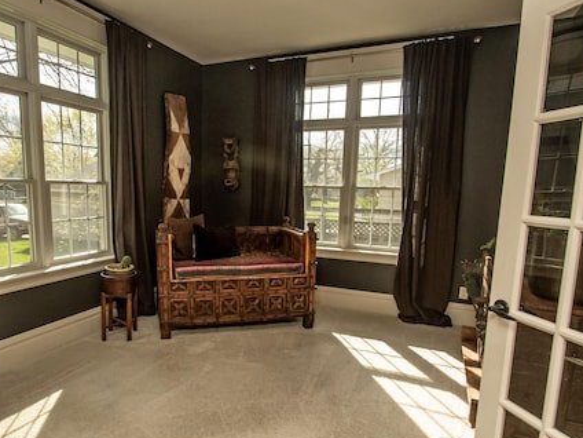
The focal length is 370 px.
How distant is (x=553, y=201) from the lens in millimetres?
1314

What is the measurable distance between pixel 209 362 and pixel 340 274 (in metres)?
1.92

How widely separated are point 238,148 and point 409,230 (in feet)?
7.02

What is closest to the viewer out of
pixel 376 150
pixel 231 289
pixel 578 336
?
pixel 578 336

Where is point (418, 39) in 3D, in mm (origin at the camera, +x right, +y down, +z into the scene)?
(1188, -1691, 3715)

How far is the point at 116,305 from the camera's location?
3.37 meters

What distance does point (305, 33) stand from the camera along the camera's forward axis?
12.0 ft

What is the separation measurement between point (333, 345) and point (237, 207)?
2.10m

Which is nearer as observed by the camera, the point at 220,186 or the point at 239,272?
the point at 239,272

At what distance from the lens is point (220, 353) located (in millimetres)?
2900

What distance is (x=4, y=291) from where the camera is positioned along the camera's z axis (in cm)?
244

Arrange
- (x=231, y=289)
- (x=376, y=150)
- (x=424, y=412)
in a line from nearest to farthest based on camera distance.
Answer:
(x=424, y=412) → (x=231, y=289) → (x=376, y=150)

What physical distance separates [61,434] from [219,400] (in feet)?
2.83

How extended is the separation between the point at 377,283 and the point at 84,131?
10.5ft

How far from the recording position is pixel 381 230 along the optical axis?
4118mm

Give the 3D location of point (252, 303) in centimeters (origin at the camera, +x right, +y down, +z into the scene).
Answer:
(-36, 77, 335)

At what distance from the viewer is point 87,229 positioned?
3.20 meters

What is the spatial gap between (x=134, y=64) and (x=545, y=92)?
3217mm

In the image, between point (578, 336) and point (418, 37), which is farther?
point (418, 37)

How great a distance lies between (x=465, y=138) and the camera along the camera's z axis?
12.0 feet

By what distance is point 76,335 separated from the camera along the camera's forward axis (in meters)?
2.97

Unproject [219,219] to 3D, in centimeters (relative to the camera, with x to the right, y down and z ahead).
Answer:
(-92, 2, 464)

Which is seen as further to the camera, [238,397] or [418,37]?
[418,37]
